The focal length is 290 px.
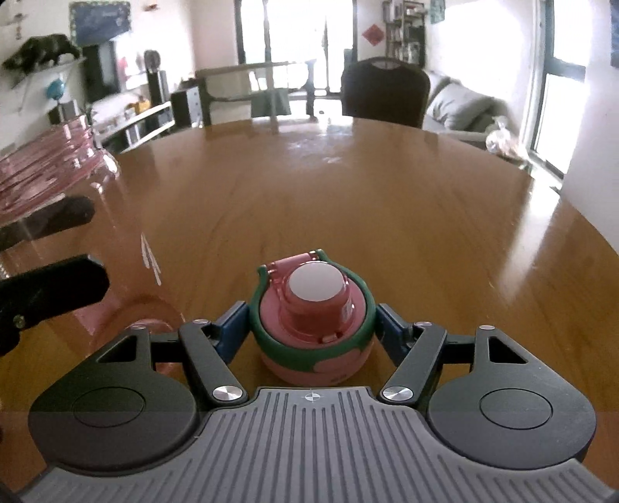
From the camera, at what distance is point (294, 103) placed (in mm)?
1157

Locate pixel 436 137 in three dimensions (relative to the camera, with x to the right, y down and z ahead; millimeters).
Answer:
(234, -214, 495)

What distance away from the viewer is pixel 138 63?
299.4cm

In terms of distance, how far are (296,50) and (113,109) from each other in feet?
11.028

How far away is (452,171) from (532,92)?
6.038 ft

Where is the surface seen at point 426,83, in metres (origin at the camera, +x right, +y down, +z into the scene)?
(0.511, -0.762, 1.106)

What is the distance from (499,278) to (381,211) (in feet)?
0.441

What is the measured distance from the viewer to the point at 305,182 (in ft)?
1.125

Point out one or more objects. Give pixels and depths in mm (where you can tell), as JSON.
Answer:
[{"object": "round wooden table", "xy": [348, 186], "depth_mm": 330}, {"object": "dark chair", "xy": [383, 93], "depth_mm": 1211}, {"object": "pink cap", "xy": [315, 288]}]

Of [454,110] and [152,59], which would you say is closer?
[454,110]

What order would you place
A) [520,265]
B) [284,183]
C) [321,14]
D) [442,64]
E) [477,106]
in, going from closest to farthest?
[520,265] < [284,183] < [477,106] < [442,64] < [321,14]

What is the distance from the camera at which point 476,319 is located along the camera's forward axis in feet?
0.558

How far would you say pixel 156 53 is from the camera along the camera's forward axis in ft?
10.866

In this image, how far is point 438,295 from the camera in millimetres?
191

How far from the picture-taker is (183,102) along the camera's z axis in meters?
3.895

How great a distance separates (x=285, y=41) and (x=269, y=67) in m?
4.527

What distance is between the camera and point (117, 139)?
276.3cm

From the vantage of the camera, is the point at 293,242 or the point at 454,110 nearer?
the point at 293,242
